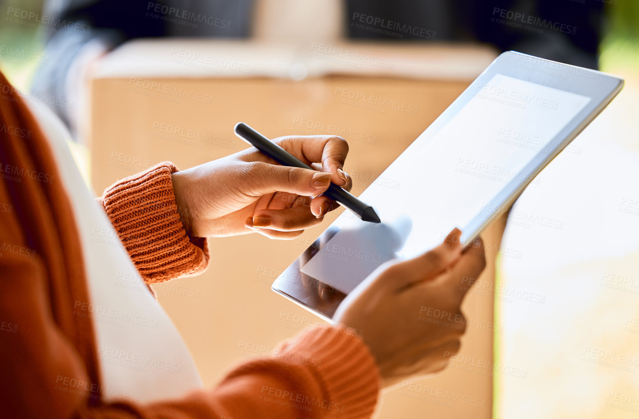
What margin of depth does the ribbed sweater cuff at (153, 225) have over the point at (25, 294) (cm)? The front-to-back separation from the point at (25, 294) back to the ribbed sweater cuff at (153, 225) is 18.5 cm.
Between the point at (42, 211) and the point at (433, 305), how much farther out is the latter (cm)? Subtracting the depth of the point at (42, 211) from that of the point at (433, 305) gives 6.3 cm.
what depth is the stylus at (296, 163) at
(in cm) Judging by eye, the stylus at (296, 163) is 51.3 cm from the camera.
